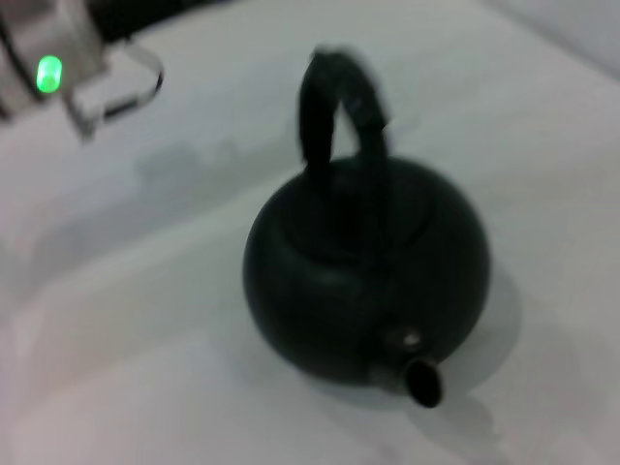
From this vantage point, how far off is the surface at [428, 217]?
264 mm
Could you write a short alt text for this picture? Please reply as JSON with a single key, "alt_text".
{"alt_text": "A blurry view of a dark, round kettle with an arched handle on a pale surface, with part of a device showing a green light at the upper left."}
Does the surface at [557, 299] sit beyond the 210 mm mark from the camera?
yes
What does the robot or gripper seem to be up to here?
It may be approaching or looking at a kettle, perhaps to pick it up, though no contact is visible.
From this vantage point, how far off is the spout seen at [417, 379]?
232 mm
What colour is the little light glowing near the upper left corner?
Bright green
